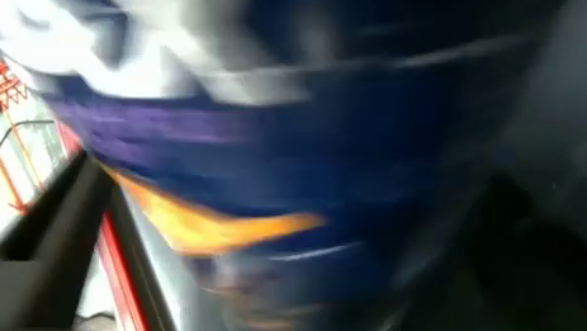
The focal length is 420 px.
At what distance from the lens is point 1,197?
1087 millimetres

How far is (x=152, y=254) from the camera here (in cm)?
17.2

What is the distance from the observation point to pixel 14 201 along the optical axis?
1.073 meters

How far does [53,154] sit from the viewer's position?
114.4cm

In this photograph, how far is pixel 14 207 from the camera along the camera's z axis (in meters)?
1.072

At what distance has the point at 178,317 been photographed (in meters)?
0.161

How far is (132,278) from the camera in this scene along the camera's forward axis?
0.543ft
